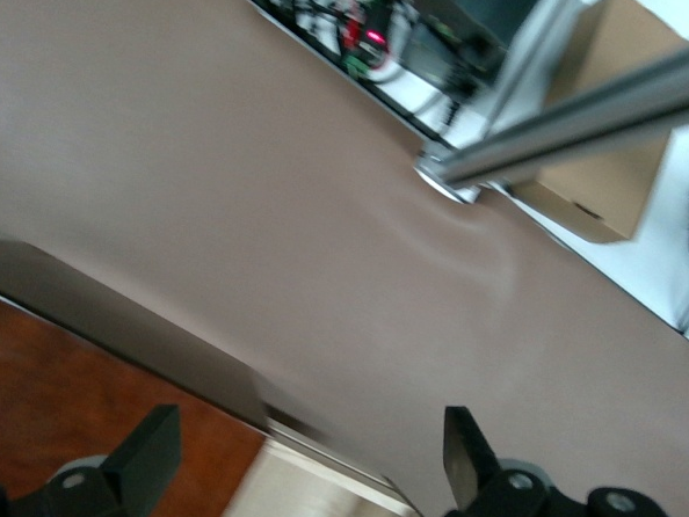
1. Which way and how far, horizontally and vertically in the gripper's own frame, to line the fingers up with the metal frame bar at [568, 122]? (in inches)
6.6 inches right; 5.7 inches up.
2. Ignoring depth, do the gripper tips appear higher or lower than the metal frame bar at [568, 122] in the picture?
Lower.
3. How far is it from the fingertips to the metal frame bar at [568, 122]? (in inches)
10.6 inches.
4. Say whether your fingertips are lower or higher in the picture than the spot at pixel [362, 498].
Higher.
